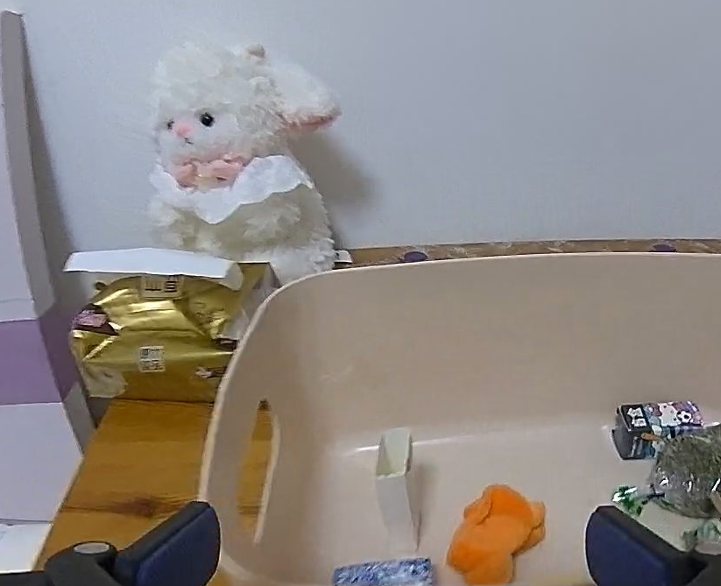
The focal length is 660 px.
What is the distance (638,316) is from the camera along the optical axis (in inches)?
13.46

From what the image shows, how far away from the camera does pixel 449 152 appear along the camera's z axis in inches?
23.17

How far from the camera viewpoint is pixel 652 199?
597 millimetres

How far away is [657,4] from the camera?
50.7cm

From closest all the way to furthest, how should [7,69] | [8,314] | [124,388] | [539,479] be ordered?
[539,479], [124,388], [7,69], [8,314]

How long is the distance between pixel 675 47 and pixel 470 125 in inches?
8.19

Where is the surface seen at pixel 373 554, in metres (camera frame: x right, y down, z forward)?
(0.006, 0.132, 0.314)

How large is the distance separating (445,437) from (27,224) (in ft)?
1.43

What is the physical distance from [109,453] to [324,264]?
0.24 meters

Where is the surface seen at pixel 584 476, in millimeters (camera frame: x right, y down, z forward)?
(127, 102, 345)

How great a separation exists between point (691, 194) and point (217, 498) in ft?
1.84

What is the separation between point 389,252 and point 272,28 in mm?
238

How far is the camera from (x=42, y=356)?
57.9 centimetres

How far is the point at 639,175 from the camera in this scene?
587mm

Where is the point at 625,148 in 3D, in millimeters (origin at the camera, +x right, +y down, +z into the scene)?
(247, -141, 576)

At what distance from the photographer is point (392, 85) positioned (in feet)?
1.84

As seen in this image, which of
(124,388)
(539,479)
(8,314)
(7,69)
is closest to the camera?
(539,479)

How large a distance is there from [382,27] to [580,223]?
26.7cm

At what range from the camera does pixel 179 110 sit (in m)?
0.47

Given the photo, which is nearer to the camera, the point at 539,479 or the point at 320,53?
the point at 539,479

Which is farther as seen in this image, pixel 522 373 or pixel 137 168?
pixel 137 168

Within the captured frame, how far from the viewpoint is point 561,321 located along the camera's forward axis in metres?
0.35
